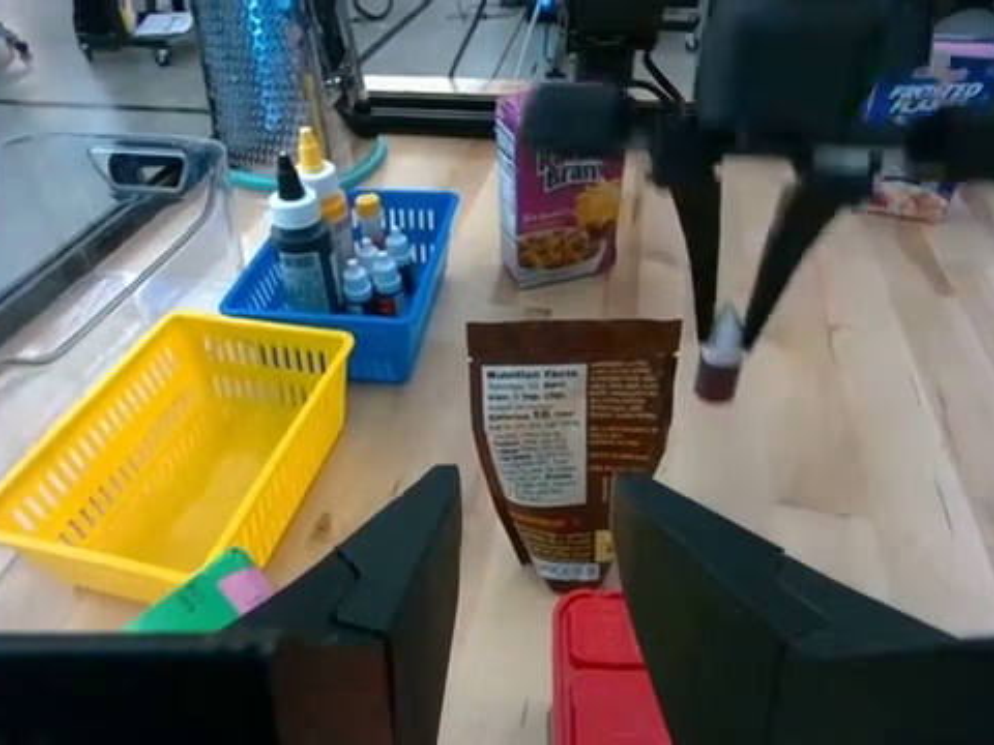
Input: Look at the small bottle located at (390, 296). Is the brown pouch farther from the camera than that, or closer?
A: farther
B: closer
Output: B: closer
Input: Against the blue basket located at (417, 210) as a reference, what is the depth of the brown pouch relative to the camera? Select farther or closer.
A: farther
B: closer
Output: B: closer
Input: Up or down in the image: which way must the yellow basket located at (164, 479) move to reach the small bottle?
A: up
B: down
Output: A: up
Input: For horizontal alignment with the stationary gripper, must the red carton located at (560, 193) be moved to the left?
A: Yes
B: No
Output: A: Yes
